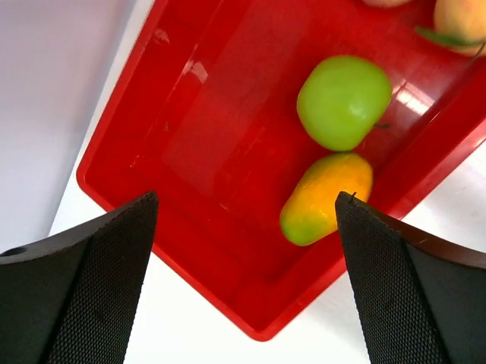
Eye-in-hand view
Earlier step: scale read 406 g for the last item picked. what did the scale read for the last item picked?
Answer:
406 g
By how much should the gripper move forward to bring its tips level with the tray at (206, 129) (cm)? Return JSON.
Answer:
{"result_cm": 19.3}
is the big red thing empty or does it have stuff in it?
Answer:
It has several items in it.
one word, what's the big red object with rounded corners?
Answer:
Tray
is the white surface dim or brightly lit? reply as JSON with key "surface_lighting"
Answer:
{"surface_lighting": "bright"}
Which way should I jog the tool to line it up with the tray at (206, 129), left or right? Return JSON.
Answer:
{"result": "left"}
